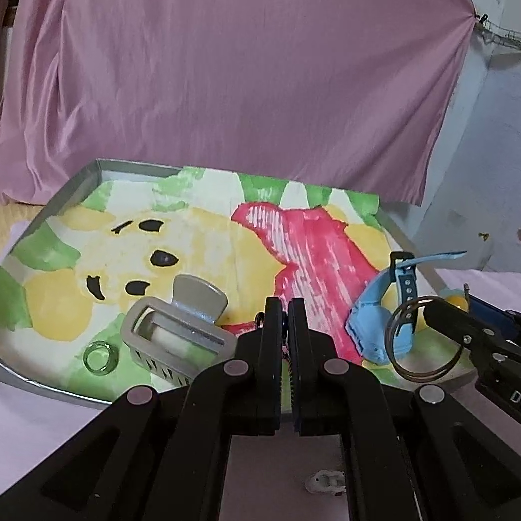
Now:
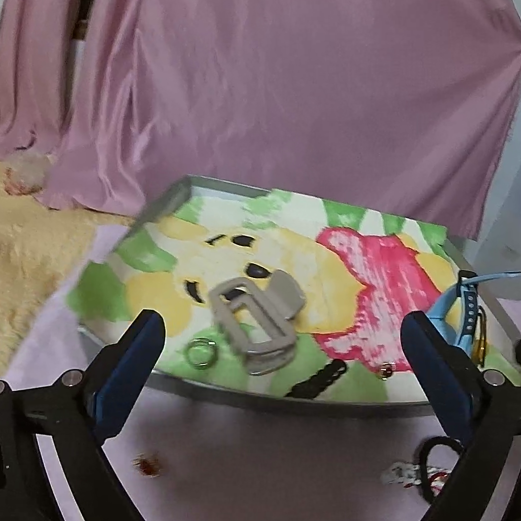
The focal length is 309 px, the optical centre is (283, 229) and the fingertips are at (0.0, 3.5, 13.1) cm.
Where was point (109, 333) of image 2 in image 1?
[9, 344]
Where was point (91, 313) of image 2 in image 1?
out of view
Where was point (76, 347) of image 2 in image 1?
out of view
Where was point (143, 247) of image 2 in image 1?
[44, 244]
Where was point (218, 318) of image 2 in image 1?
[119, 317]
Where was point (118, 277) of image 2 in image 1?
[17, 280]
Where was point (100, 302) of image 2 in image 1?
out of view
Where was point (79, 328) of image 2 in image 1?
out of view
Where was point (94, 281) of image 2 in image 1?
out of view
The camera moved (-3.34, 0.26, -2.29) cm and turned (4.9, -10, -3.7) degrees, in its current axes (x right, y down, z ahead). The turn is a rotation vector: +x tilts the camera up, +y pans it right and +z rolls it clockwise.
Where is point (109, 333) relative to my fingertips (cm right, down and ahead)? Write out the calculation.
In image 1: (9, 344)
Lens distortion: too large to triangulate
Depth by eye ≈ 15.4 cm
Right of the camera ≈ -10.3 cm
Down from the camera ≈ 6.2 cm
From the fingertips = (right, down, depth) − fingertips = (-10.3, 6.2, 15.4) − (0.0, 3.5, 13.1) = (-10.3, 2.7, 2.3) cm
Would the fingertips close on that exact spot? no
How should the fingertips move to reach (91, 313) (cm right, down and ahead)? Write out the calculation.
In image 1: out of view, so can't triangulate
Depth by eye ≈ 14.3 cm
Right of the camera ≈ -10.7 cm
Down from the camera ≈ 4.7 cm
From the fingertips = (right, down, depth) − fingertips = (-10.7, 4.7, 14.3) − (0.0, 3.5, 13.1) = (-10.7, 1.2, 1.2) cm
Would the fingertips close on that exact spot? no
